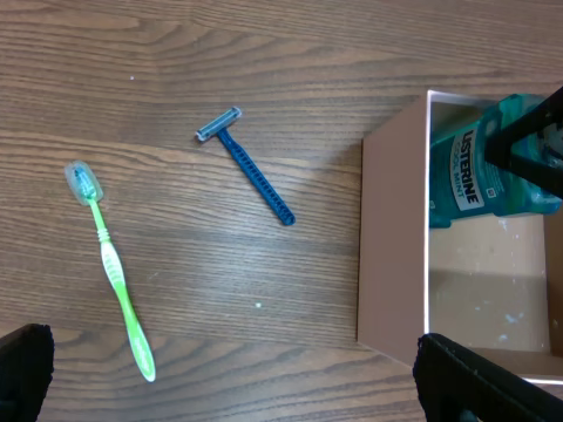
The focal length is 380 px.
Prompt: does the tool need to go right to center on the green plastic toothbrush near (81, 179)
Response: No.

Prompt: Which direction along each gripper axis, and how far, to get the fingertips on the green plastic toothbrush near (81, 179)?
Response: 4.7 inches to the left; 1.5 inches down; 8.4 inches forward.

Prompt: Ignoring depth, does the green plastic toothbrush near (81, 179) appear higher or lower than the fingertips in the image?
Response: Higher.

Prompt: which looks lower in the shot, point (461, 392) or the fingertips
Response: Point (461, 392).

